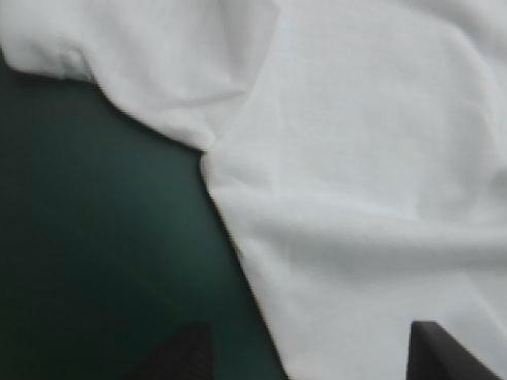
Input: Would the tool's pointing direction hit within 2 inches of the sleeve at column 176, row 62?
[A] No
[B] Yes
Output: [A] No
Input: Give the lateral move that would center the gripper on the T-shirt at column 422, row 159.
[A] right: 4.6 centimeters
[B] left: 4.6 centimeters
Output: [A] right: 4.6 centimeters
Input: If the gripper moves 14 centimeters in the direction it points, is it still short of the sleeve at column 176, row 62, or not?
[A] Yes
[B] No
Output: [B] No
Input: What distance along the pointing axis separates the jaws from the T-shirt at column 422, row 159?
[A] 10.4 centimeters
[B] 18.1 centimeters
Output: [A] 10.4 centimeters
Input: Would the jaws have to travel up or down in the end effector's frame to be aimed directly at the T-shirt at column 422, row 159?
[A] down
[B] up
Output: [B] up
